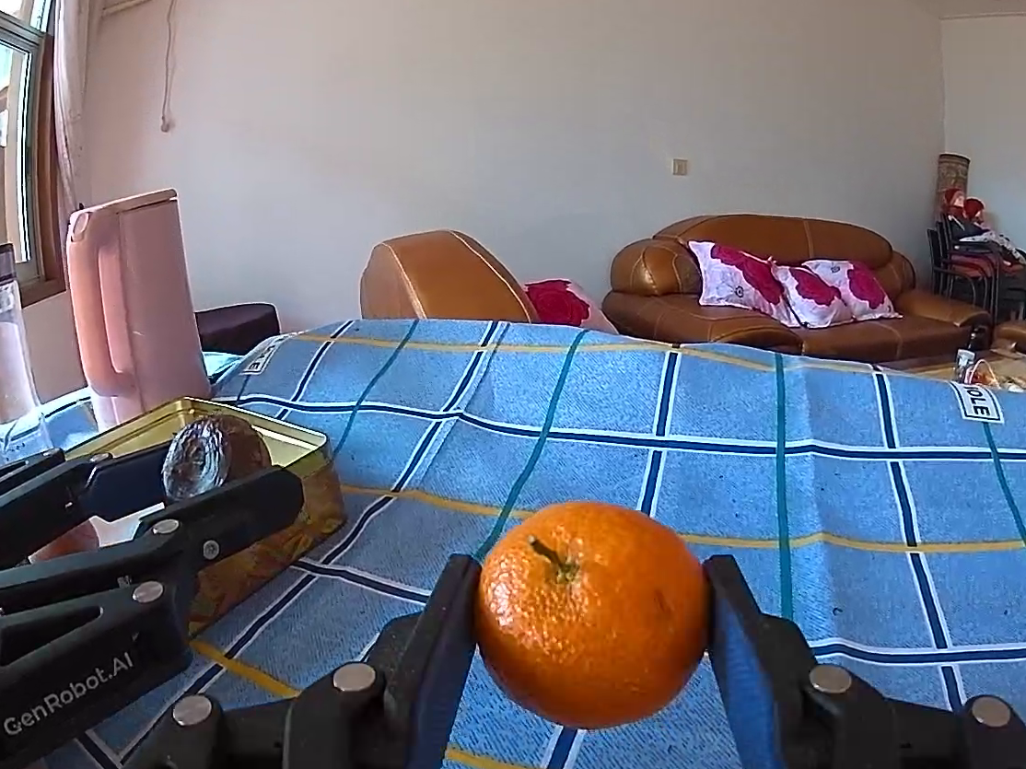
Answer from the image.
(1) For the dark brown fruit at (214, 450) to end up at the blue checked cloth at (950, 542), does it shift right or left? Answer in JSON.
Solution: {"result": "right"}
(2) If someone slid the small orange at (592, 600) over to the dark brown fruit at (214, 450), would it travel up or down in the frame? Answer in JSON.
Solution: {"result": "up"}
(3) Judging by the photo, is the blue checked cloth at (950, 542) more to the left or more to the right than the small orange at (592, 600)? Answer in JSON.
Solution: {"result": "right"}
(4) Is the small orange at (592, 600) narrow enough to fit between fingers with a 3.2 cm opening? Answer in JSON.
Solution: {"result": false}
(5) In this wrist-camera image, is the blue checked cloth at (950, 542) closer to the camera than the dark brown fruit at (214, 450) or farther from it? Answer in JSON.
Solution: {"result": "farther"}
